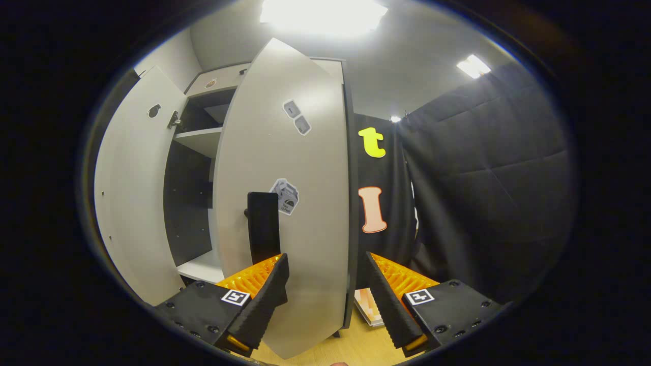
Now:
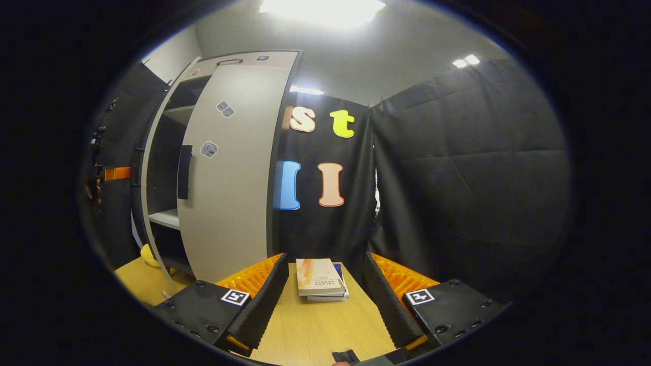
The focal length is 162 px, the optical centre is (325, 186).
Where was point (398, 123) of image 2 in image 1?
[431, 138]
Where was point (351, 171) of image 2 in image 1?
[388, 192]
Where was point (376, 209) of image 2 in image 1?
[416, 227]
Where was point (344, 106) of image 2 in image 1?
[370, 123]
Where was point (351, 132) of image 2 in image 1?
[382, 151]
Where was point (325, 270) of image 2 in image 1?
hidden
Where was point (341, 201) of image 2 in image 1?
[384, 225]
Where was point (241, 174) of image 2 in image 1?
[323, 227]
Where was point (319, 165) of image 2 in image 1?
[359, 190]
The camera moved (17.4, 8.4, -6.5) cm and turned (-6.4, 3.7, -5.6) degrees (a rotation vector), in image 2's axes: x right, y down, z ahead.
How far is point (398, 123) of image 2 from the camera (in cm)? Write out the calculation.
In image 1: (431, 138)
Lens distortion: too large to triangulate
Estimated depth ≈ 86.6 cm
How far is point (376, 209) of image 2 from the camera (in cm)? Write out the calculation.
In image 1: (416, 227)
Lens distortion: too large to triangulate
Estimated depth ≈ 108.2 cm
